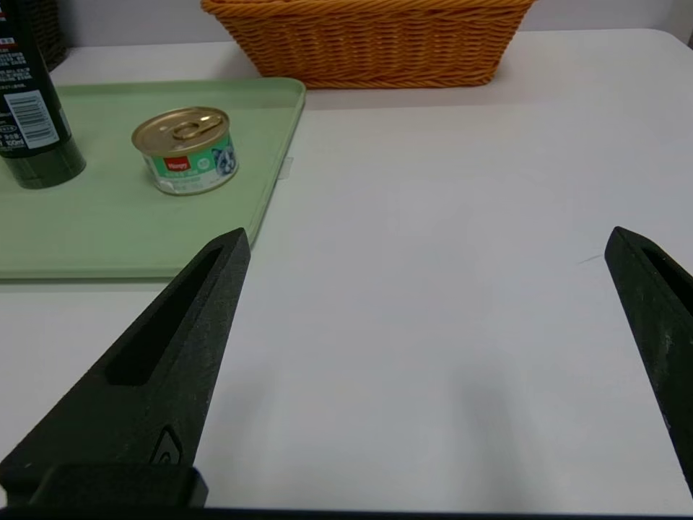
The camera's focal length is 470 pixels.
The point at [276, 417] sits 20.2 centimetres from the camera.
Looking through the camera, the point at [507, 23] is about 36.7 centimetres away.
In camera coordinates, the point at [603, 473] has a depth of 16.8 centimetres.
